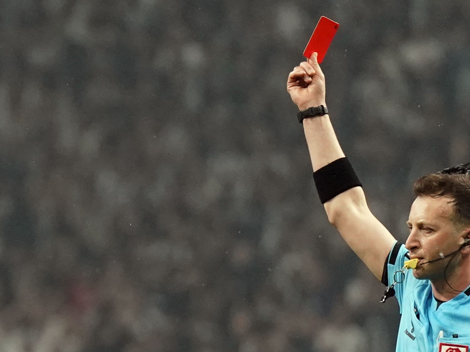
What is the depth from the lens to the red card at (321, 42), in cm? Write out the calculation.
Opposite edges: (327, 17), (308, 57)
True size across the line of sight ≈ 11.0 cm
Apparent size = √((327 − 308)² + (57 − 17)²) = 44 px
Focal length ≈ 5170 px
Distance from the camera = focal length × true size / apparent size = 5170 × 11.0 / 44 = 1292.5 cm
